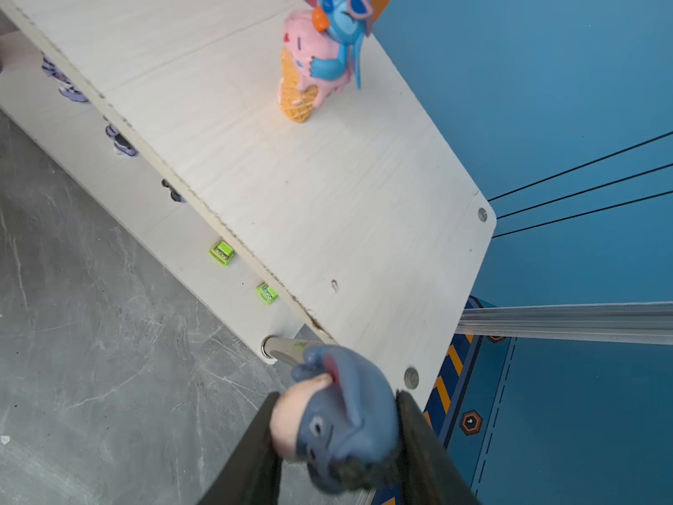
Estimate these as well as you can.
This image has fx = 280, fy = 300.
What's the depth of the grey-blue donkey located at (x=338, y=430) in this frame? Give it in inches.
2.8 in.
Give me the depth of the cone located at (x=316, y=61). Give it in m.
0.128 m.
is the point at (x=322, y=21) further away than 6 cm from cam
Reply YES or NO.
YES.
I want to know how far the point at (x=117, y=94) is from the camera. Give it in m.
0.129 m.
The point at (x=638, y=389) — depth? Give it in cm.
41.6 cm.
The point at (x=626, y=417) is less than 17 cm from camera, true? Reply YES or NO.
NO.
